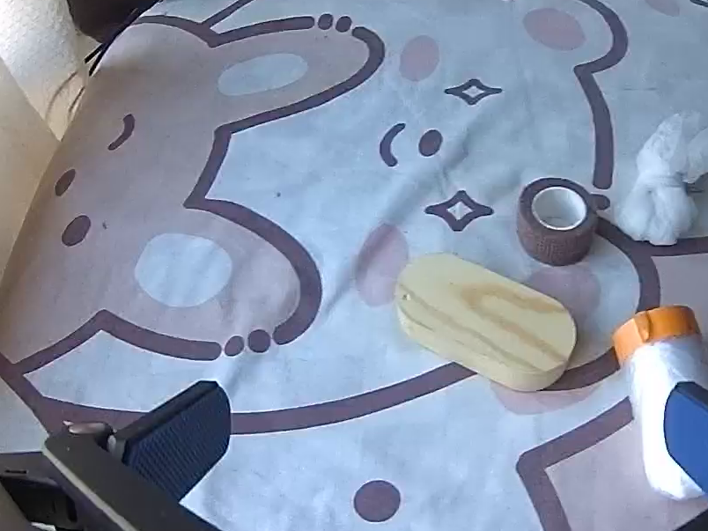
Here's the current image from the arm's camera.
Query: Is it accurate to tell a viewer of this photo that the brown bandage roll sits on the right side of the white tissue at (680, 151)?
Result: no
Query: Which direction, left or right, in the image should the white tissue be carried to place it onto the brown bandage roll?
Result: left
